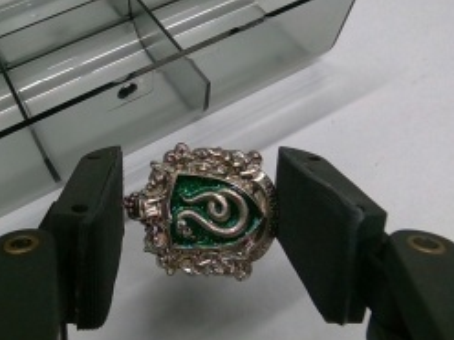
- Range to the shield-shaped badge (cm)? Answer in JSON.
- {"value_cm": 9.0}
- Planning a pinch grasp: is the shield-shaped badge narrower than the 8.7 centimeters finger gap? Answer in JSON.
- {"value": true}
